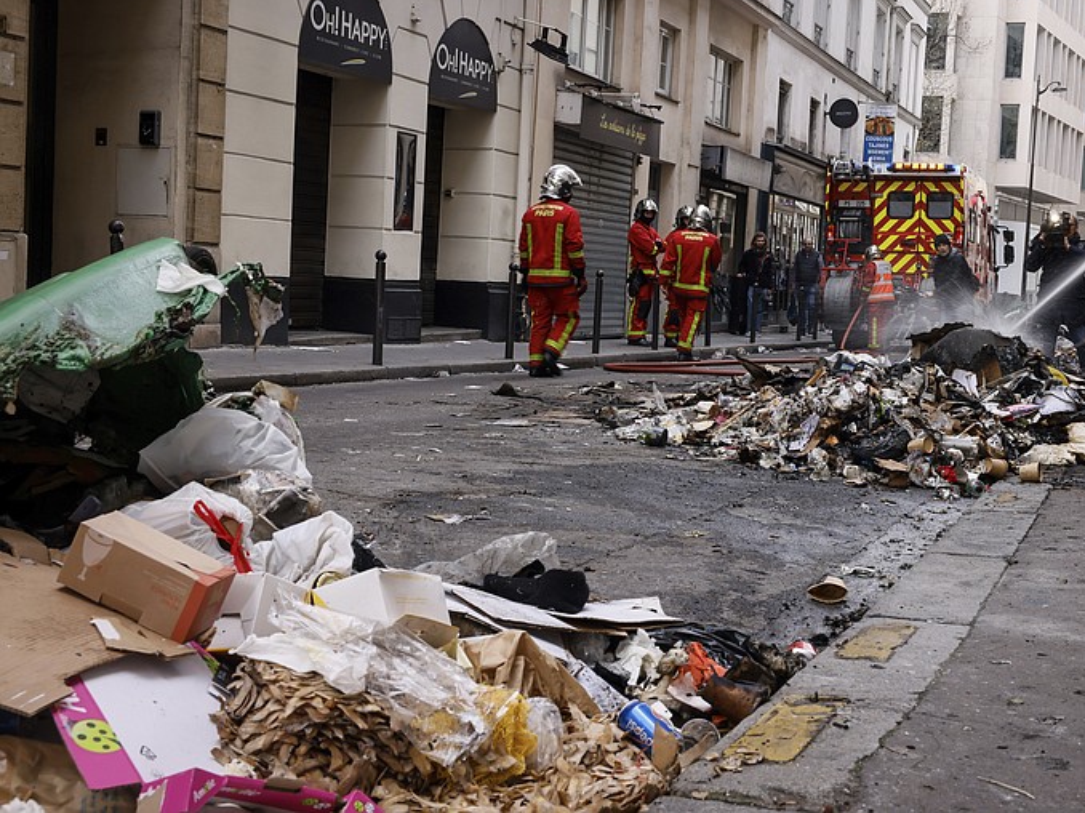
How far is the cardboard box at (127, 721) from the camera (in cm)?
288.9
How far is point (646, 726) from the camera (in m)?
3.506
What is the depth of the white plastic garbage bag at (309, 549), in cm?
404.7
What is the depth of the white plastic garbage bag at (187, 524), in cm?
401.2
